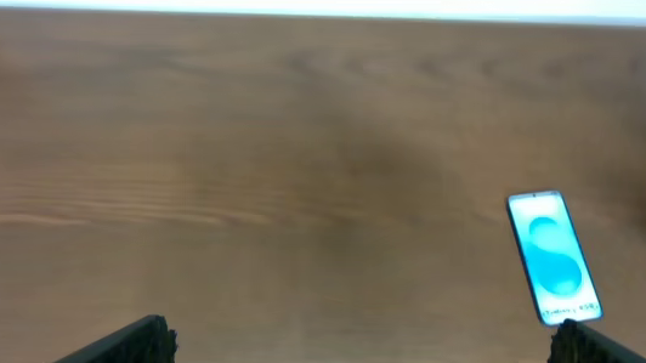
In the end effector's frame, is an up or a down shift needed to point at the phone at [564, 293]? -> Down
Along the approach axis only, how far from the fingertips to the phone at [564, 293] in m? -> 0.295 m
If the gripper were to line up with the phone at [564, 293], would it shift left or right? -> Right
